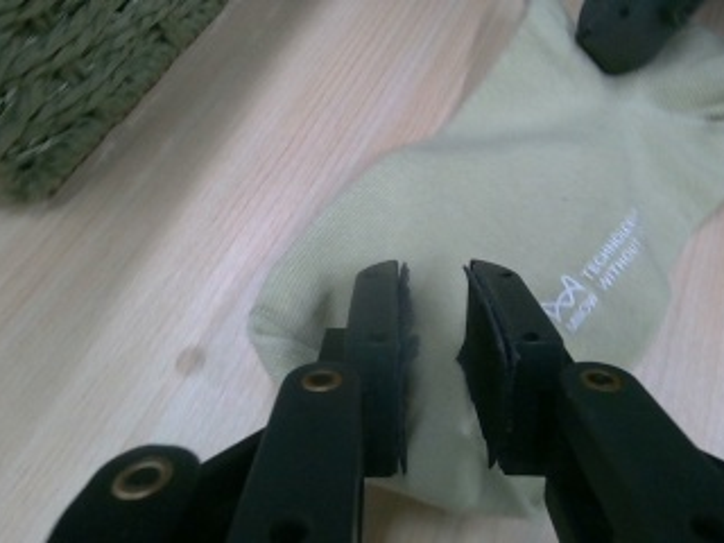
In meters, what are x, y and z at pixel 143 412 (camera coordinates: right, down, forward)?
(-0.045, 0.029, 0.103)

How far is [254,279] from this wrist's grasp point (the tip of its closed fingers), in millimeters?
41

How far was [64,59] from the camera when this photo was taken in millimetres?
109

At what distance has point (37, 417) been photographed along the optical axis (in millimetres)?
101

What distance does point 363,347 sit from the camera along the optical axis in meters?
0.07

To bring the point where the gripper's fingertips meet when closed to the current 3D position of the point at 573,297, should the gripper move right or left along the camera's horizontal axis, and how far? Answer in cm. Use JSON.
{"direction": "right", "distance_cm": 2.9}

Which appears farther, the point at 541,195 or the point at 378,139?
the point at 378,139

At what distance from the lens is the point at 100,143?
0.13m

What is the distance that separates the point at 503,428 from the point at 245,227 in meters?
0.08

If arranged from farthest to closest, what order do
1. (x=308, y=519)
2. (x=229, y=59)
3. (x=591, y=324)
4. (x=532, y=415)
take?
(x=229, y=59) → (x=591, y=324) → (x=532, y=415) → (x=308, y=519)

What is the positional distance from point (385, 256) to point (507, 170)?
0.04 meters

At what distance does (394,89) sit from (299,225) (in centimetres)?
5.4

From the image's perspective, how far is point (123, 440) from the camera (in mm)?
100

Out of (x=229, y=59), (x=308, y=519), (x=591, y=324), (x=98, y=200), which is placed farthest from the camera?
(x=229, y=59)

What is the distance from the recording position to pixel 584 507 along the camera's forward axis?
59 mm

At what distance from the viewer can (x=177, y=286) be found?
115 millimetres

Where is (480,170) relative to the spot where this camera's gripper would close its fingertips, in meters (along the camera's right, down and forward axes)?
(0.012, -0.031, 0.001)

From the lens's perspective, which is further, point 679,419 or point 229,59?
point 229,59

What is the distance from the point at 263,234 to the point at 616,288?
0.08m

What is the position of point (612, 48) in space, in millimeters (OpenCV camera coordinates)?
(72, -64, 137)

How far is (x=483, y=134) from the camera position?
126 mm

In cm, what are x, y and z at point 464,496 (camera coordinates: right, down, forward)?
(1.8, 4.0, 8.6)

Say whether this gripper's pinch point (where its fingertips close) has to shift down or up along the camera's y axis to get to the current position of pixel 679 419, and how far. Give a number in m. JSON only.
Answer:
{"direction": "down", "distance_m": 0.027}

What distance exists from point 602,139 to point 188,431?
0.402 feet

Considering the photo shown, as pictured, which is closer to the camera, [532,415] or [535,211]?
[532,415]

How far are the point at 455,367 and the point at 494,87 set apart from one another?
8.3 centimetres

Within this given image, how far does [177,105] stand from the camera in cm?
13.6
